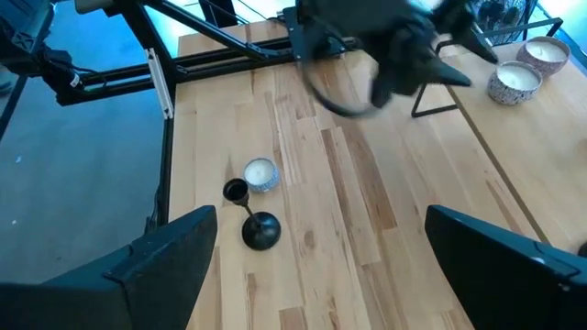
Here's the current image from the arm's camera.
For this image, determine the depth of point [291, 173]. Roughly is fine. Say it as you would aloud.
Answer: Fifty-nine centimetres.
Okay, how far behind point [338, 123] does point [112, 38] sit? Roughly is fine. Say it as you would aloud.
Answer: One hundred sixty-six centimetres.
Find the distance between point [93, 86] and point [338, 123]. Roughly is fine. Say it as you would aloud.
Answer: Sixty-four centimetres.
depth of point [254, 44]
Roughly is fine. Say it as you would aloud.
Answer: Seventy-eight centimetres.
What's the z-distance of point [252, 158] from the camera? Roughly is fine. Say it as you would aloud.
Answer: Sixty-two centimetres.
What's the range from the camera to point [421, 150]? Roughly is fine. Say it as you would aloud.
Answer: Fifty-nine centimetres.
